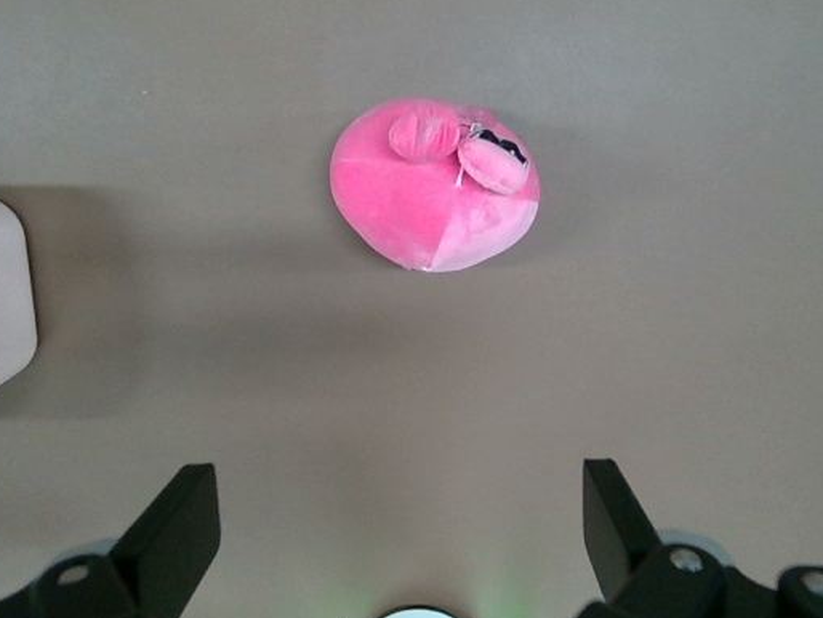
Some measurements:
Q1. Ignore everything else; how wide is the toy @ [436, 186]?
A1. 18.2 cm

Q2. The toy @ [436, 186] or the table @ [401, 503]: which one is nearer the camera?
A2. the toy

